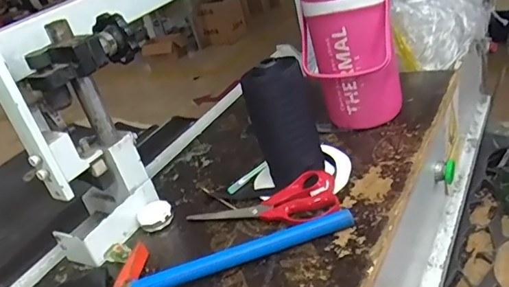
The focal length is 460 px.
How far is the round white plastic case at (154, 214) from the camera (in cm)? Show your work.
Opposite edges: (138, 223), (171, 206)
Real size across the line of sight ≈ 5.2 cm
Size in pixels = √((171 − 138)² + (223 − 206)²) = 37 px
Depth = focal length × real size / size in pixels = 460 × 5.2 / 37 = 64.6 cm
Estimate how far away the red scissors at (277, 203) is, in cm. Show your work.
Opposite edges: (192, 221), (325, 171)
Real size across the line of sight ≈ 18.3 cm
Size in pixels = √((325 − 192)² + (221 − 171)²) = 142 px
Depth = focal length × real size / size in pixels = 460 × 18.3 / 142 = 59.3 cm
